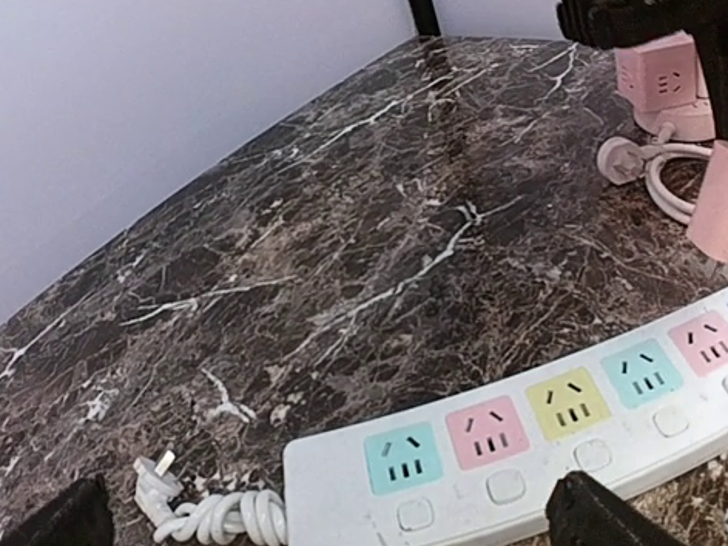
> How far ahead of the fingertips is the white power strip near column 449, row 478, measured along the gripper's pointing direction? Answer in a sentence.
The approach-axis offset between the TCP and the white power strip near column 449, row 478 is 92 millimetres.
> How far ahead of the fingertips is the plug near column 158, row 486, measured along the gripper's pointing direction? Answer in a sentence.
The approach-axis offset between the TCP and the plug near column 158, row 486 is 124 millimetres.
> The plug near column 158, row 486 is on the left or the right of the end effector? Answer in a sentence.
The plug near column 158, row 486 lies to the gripper's left.
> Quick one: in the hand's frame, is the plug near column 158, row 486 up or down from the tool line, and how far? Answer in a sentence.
In gripper coordinates, the vertical correction needed to align with the plug near column 158, row 486 is 154 millimetres down.
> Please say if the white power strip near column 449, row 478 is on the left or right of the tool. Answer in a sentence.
Compared with the jaws, the white power strip near column 449, row 478 is off to the right.
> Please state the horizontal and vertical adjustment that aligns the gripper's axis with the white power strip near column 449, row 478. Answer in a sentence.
The in-plane displacement from the gripper axis to the white power strip near column 449, row 478 amounts to 53 millimetres right and 103 millimetres down.
